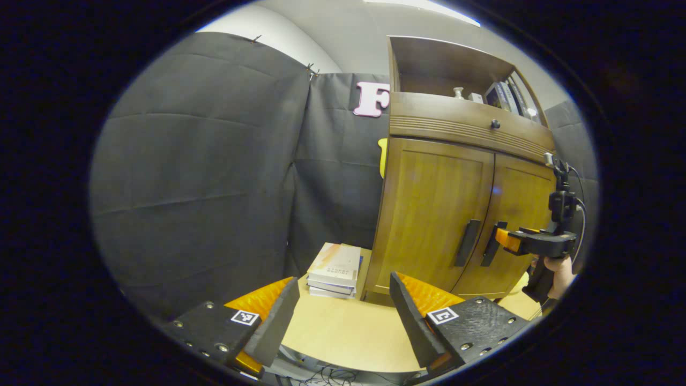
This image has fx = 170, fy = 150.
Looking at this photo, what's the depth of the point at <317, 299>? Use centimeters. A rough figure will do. 56 cm from the camera.
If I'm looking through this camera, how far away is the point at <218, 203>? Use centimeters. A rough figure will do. Looks like 64 cm.
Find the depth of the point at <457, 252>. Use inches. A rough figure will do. The camera is 16 in from the point at <457, 252>.
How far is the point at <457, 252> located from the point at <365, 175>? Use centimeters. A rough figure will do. roughly 72 cm
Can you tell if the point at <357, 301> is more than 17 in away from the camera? yes
